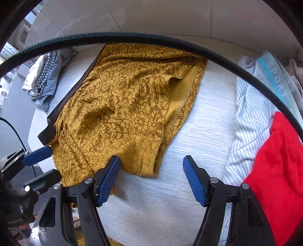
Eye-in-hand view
Seen from the camera, the pale wood-grain tabletop @ (204, 113) lies at a depth of 5.5 in.
The offset in depth of the surface at (217, 145) relative to the surface at (192, 164) is 1.1 in.
The distance from the camera to the surface at (112, 127) is 6.3 in.
The camera depth at the surface at (190, 175) is 3.7 in.
Between the surface at (95, 166) and the surface at (109, 78), the object deeper in the scene is the surface at (109, 78).
The surface at (202, 76) appears at a camera distance of 6.0 in.
The straight-line distance between the surface at (112, 127) and the pale wood-grain tabletop @ (204, 113) is 5.0 in.
